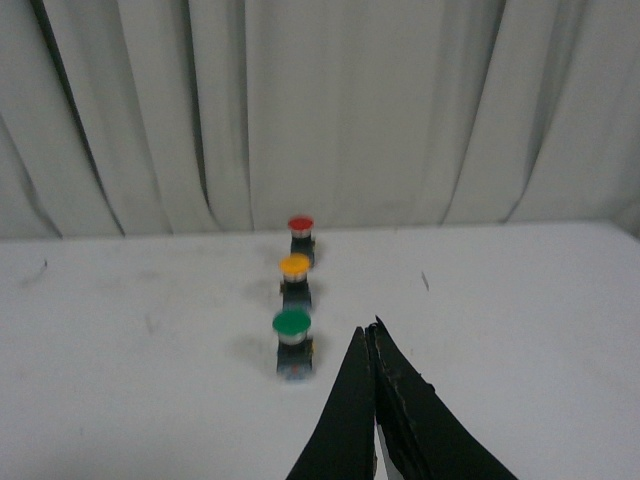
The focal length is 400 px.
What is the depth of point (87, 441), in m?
0.37
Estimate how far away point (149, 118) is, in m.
0.56
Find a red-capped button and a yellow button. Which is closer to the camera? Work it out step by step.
Red-capped button: pixel (298, 224), depth ~ 57.1 cm
Yellow button: pixel (296, 264), depth ~ 47.8 cm
Comparison: 47.8 < 57.1
Answer: yellow button
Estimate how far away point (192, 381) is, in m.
0.42
